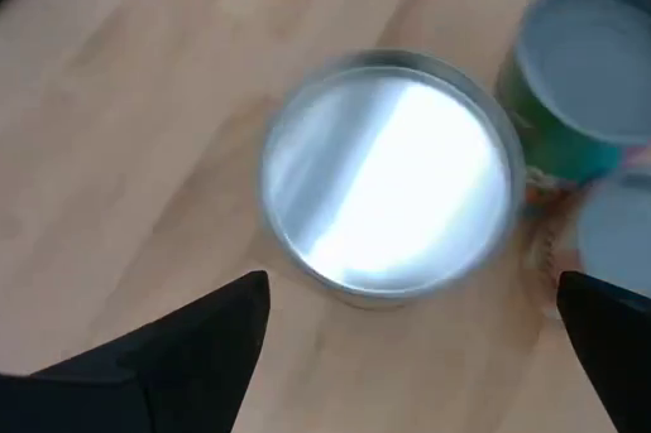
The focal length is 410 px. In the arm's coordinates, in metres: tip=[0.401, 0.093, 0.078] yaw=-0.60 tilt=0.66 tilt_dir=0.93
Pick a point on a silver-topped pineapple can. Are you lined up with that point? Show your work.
Silver-topped pineapple can: at (387, 187)
Going straight down, the gripper lands at: (420, 285)
Error right in the picture ≈ -0.009 m
Error up in the picture ≈ 0.023 m
Picture right, in the arm's axes = (cos(yaw), sin(yaw)) = (cos(-0.60), sin(-0.60)) = (0.825, -0.565)
Picture up, in the arm's axes = (-sin(yaw), cos(yaw)) = (0.565, 0.825)
Move = error right × picture right + error up × picture up = -0.009 × (0.825, -0.565) + 0.023 × (0.565, 0.825) = (0.006, 0.024) m
Target = tip + move = (0.401, 0.093) + (0.006, 0.024) = (0.407, 0.117) m
Length of the move = √(0.006² + 0.024²) = 0.025 m
Lined up (within 0.02 m)? 0.025 ≥ 0.02, so no
